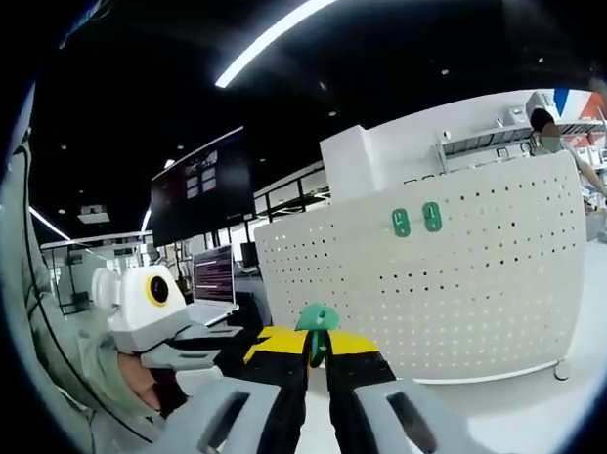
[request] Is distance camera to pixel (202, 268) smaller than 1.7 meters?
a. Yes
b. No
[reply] a. Yes
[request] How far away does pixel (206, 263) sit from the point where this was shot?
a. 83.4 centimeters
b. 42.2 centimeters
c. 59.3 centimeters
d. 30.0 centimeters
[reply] a. 83.4 centimeters
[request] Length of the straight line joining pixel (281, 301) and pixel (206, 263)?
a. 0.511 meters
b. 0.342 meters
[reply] a. 0.511 meters
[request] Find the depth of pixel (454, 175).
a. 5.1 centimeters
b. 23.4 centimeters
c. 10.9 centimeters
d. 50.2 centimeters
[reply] b. 23.4 centimeters
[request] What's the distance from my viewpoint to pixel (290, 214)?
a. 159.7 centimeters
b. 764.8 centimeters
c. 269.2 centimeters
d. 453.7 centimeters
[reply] d. 453.7 centimeters
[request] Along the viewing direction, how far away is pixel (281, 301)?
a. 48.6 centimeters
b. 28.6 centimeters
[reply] a. 48.6 centimeters
